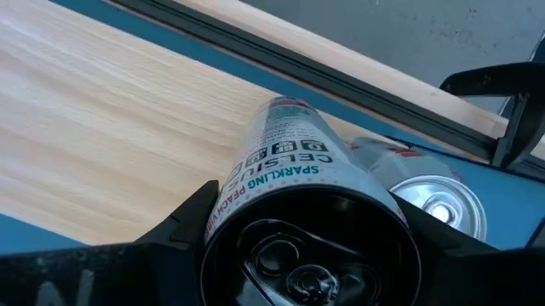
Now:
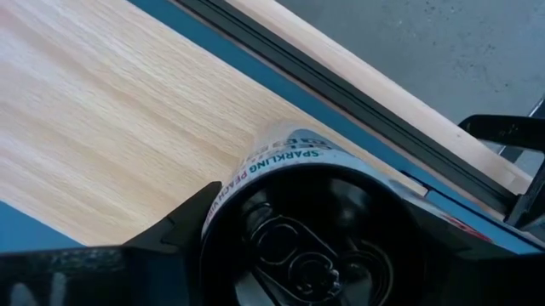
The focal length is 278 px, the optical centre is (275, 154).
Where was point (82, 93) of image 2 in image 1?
[81, 113]
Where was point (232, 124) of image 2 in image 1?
[218, 118]
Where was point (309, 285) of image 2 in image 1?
moved
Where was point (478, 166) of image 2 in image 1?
[457, 119]
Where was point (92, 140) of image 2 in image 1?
[96, 155]
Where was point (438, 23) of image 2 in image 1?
out of view
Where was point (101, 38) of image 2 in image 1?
[90, 61]
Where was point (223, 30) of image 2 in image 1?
[196, 34]
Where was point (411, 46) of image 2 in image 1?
[393, 24]
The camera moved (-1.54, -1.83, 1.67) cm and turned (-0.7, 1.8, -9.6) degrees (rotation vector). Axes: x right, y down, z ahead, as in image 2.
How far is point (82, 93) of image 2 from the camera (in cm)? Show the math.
Match in image 1: (81, 113)
Lens distortion: small
With the camera's turn undone = (81, 113) rotated by (0.7, -1.8, 9.6) degrees = (77, 75)
Parallax in y = 75 - 93 = -18 px
Pixels from centre = 75 - 154 = -79 px
Depth = (focal length * move down - pixels from centre * move ahead) / parallax = (278 * (-1.83) - (-79) * 1.67) / (-18) = (-508.74 - (-131.93)) / (-18) = -376.81 / (-18) = 20.9 cm
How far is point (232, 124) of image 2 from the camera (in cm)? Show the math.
Match in image 1: (218, 118)
Lens distortion: small
With the camera's turn undone = (218, 118) rotated by (0.7, -1.8, 9.6) degrees = (216, 104)
Parallax in y = 104 - 124 = -20 px
Pixels from centre = 104 - 154 = -50 px
Depth = (focal length * move down - pixels from centre * move ahead) / parallax = (278 * (-1.83) - (-50) * 1.67) / (-20) = (-508.74 - (-83.5)) / (-20) = -425.24 / (-20) = 21.3 cm
